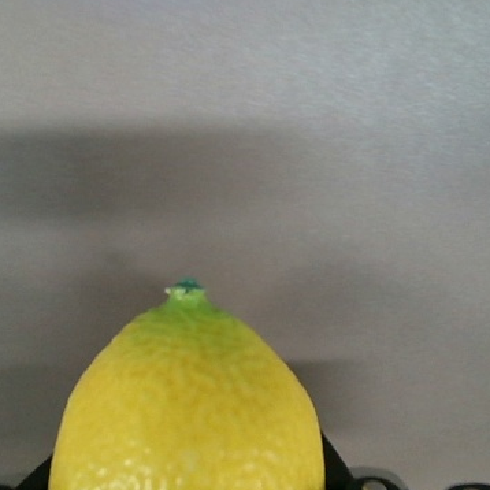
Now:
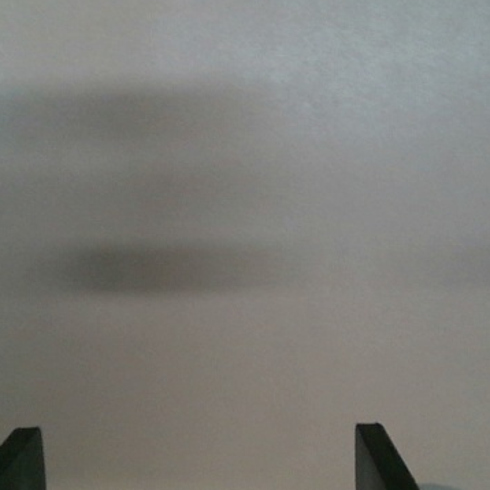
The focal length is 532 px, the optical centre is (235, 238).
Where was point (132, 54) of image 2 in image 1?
out of view
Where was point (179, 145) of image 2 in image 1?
out of view
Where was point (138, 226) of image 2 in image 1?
[56, 73]
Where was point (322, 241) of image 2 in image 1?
[436, 100]
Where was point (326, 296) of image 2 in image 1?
[441, 219]
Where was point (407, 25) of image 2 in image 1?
out of view
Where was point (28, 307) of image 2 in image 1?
out of view
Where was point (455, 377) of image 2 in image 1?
out of view
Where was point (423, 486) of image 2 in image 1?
on the gripper
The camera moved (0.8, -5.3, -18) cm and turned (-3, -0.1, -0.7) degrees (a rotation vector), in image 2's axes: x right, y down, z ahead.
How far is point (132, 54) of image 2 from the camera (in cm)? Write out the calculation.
Match in image 1: out of view, so can't triangulate
Estimated depth ≈ 31.1 cm
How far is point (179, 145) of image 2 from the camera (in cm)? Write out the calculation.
Match in image 1: out of view, so can't triangulate
Estimated depth ≈ 32.6 cm
